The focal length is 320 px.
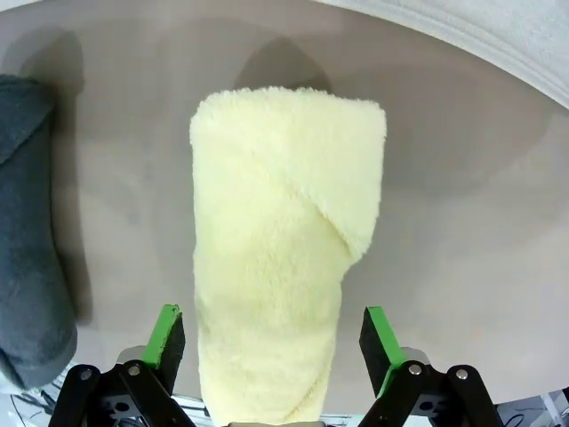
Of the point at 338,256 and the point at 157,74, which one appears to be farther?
the point at 157,74

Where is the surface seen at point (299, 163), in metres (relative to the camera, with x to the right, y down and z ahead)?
(0.004, -0.018, 0.098)

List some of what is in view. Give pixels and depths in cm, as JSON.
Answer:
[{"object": "yellow towel", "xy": [276, 268], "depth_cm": 11.2}]

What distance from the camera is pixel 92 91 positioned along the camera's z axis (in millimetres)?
142

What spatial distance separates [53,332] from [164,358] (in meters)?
0.133

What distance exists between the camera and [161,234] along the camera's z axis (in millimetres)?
181

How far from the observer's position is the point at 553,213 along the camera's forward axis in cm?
16.9

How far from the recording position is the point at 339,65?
138 millimetres

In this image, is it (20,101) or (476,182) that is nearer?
(20,101)

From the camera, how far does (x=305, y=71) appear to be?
0.140 metres

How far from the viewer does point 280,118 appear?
9.4 cm

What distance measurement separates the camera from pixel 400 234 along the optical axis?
17.9cm

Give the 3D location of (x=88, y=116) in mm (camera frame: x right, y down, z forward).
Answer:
(-108, -57, 148)

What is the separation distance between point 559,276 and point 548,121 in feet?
0.444

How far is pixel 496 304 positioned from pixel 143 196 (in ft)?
0.839

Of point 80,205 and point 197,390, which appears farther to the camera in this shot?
point 197,390

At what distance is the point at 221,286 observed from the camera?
12.1 cm

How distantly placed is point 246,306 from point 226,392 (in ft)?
0.189
